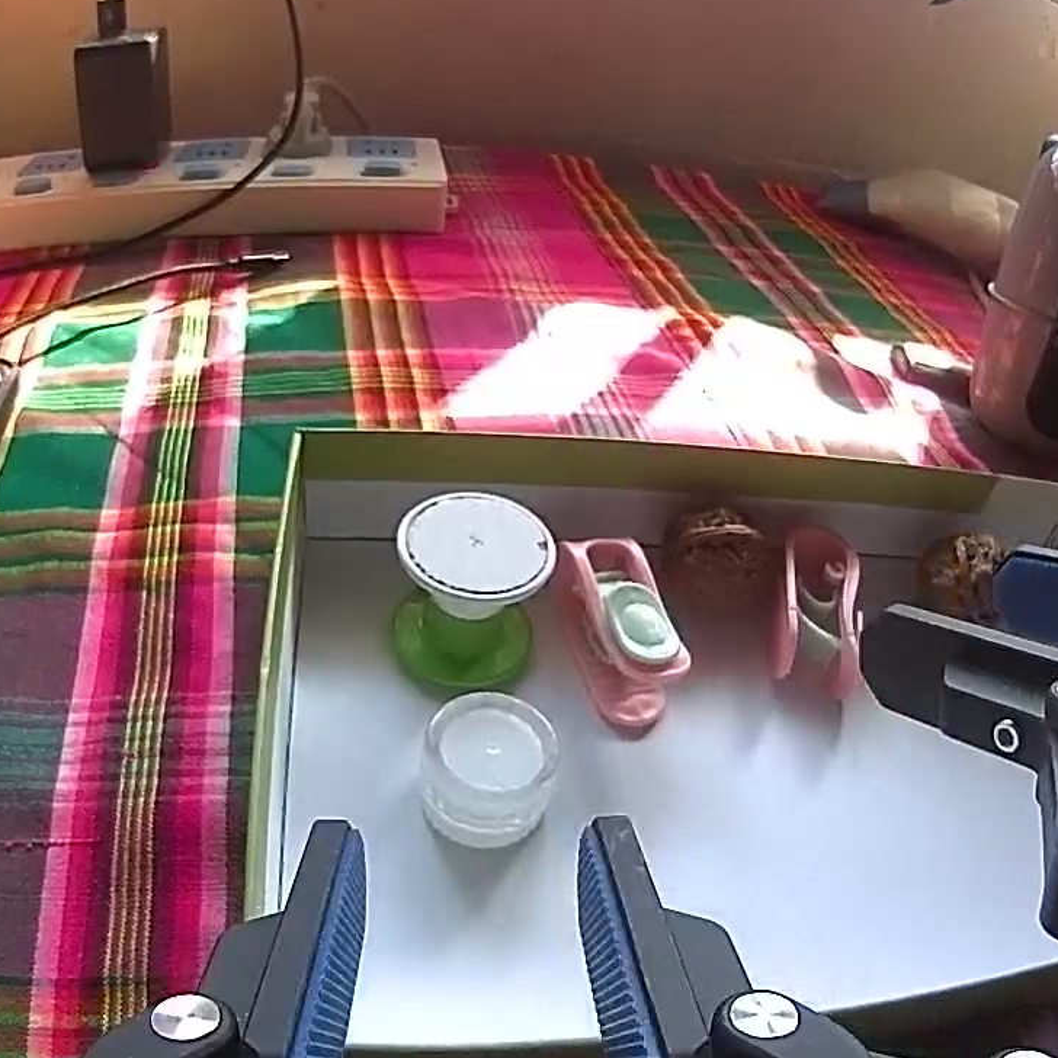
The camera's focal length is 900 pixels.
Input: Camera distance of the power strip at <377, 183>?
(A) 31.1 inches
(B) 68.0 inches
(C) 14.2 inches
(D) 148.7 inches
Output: C
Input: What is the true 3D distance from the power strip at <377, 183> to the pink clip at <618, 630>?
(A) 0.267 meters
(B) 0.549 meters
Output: A
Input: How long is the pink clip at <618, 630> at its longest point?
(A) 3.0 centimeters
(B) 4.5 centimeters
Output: B
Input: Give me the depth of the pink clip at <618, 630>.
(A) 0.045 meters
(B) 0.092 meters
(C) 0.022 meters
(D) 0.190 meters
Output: D
